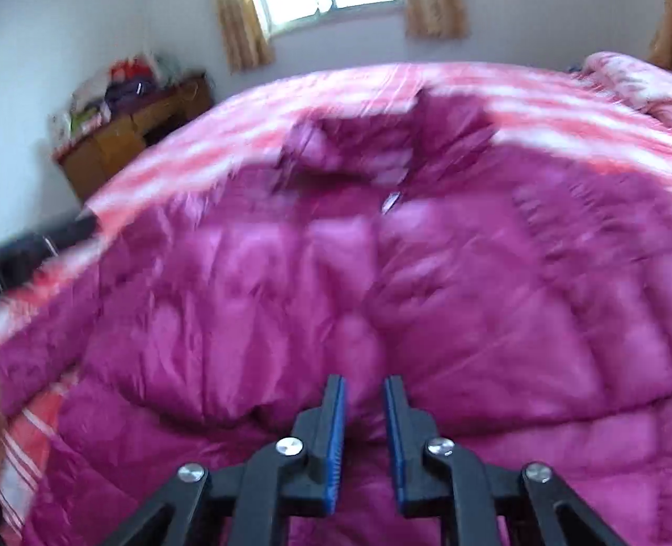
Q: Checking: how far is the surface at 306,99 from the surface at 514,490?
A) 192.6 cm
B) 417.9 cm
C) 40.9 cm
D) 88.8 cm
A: D
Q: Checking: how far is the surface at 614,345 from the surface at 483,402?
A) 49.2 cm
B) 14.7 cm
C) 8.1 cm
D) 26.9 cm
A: C
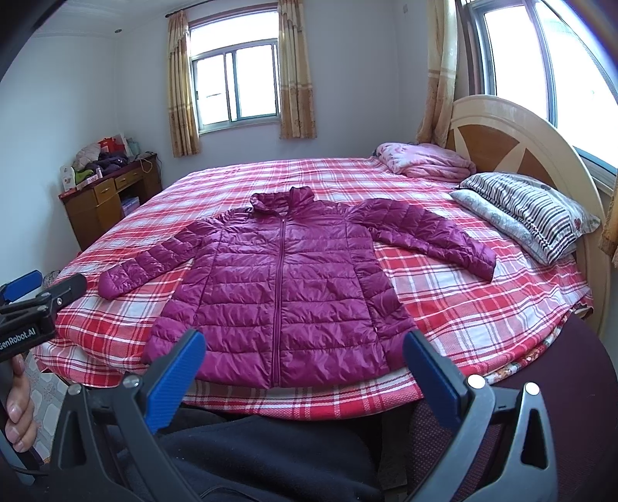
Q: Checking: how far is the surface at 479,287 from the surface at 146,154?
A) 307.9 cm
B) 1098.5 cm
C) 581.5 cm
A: A
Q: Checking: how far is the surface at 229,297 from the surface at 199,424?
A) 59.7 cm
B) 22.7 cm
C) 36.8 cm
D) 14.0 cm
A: B
